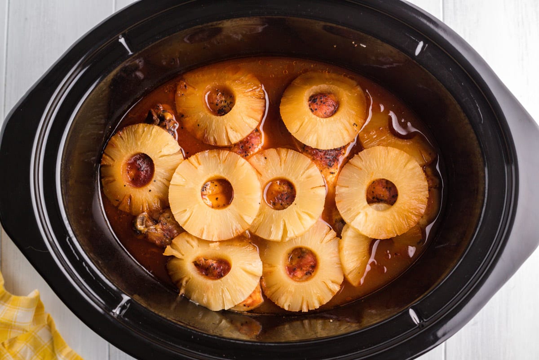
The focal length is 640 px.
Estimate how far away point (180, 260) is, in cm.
55.7
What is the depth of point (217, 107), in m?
0.567
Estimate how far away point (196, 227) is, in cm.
54.1
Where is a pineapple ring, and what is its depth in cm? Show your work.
Position in the image: (209, 285)
Edge pixels: (163, 254), (259, 280)
Apparent size = sqrt((259 - 163)^2 + (280 - 254)^2) = 99 px
True size ≈ 8.5 cm
Depth = focal length * true size / apparent size = 640 * 8.5 / 99 = 54.9 cm
